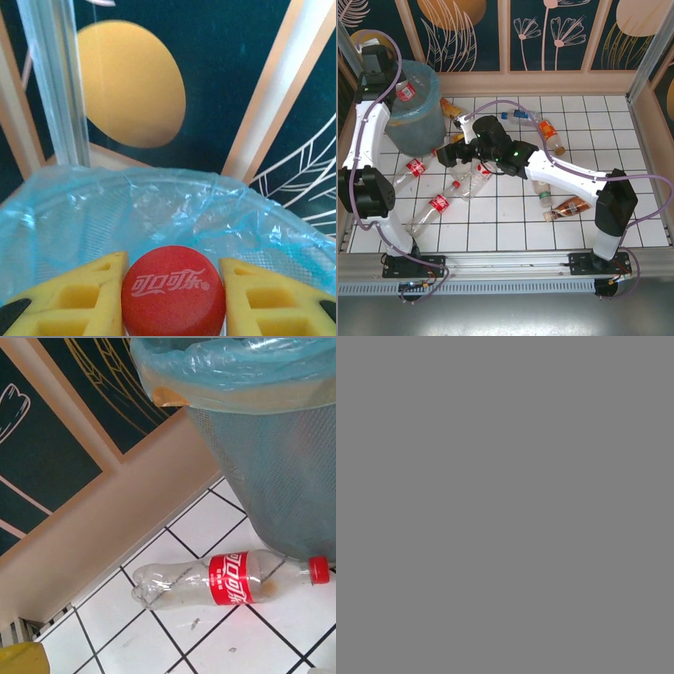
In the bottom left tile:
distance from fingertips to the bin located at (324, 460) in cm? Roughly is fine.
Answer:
About 20 cm
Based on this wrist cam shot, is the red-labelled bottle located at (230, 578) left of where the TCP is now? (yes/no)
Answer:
No
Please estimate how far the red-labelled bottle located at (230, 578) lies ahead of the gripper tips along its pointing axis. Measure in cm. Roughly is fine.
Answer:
About 24 cm
